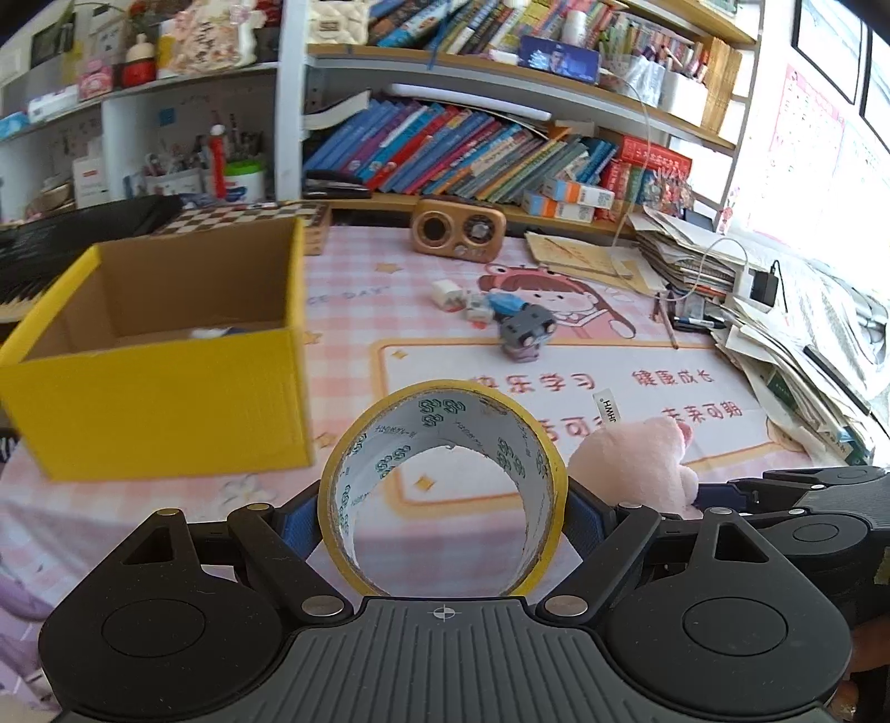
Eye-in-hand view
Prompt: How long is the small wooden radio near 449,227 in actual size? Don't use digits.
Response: Fourteen centimetres.

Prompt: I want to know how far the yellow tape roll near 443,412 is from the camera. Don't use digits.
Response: Fifteen centimetres.

